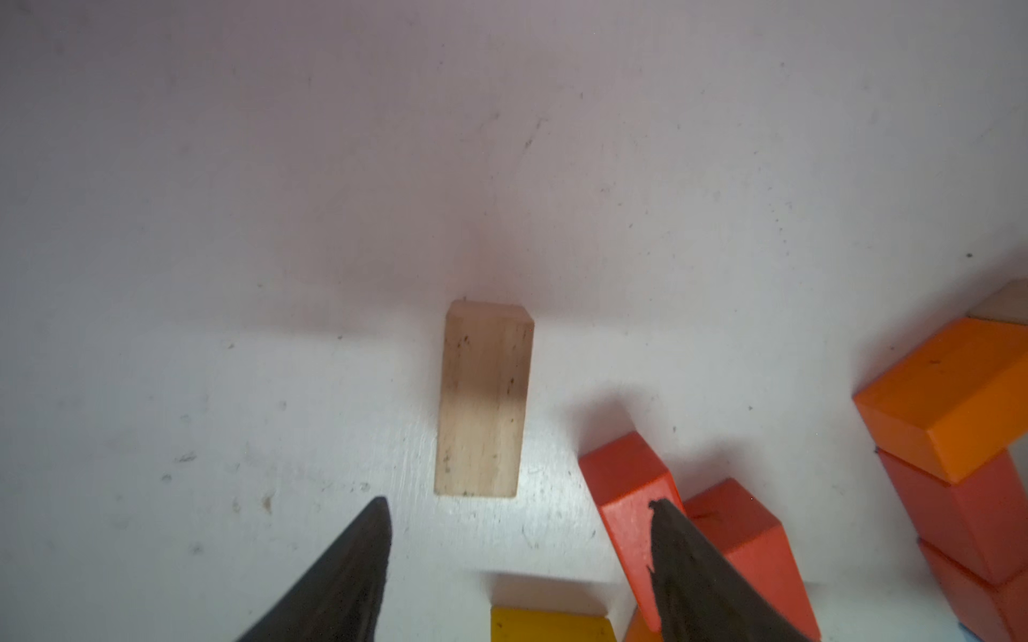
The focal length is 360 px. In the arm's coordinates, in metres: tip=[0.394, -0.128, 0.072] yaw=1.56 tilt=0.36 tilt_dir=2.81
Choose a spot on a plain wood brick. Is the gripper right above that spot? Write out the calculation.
Plain wood brick: at (482, 397)
Spot straight below the gripper: (504, 458)
Error right in the image ≈ -0.007 m
Error up in the image ≈ 0.021 m
Image right, in the arm's axes = (cos(yaw), sin(yaw)) = (cos(1.56), sin(1.56)) = (0.011, 1.000)
Image up, in the arm's axes = (-sin(yaw), cos(yaw)) = (-1.000, 0.011)
Move = error right * image right + error up * image up = -0.007 * (0.011, 1.000) + 0.021 * (-1.000, 0.011) = (-0.021, -0.007) m
Goal = tip + move = (0.394, -0.128) + (-0.021, -0.007) = (0.373, -0.135) m
Length of the move = sqrt((-0.021)^2 + (-0.007)^2) = 0.022 m
Lined up (within 0.02 m)? 0.022 >= 0.02, so no
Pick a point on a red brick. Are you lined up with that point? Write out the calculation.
Red brick: at (628, 501)
Spot straight below the gripper: (504, 458)
Error right in the image ≈ 0.045 m
Error up in the image ≈ -0.019 m
Image right, in the arm's axes = (cos(yaw), sin(yaw)) = (cos(1.56), sin(1.56)) = (0.011, 1.000)
Image up, in the arm's axes = (-sin(yaw), cos(yaw)) = (-1.000, 0.011)
Move = error right * image right + error up * image up = 0.045 * (0.011, 1.000) + (-0.019) * (-1.000, 0.011) = (0.019, 0.045) m
Goal = tip + move = (0.394, -0.128) + (0.019, 0.045) = (0.413, -0.083) m
Length of the move = sqrt(0.019^2 + 0.045^2) = 0.049 m
Lined up (within 0.02 m)? 0.049 >= 0.02, so no
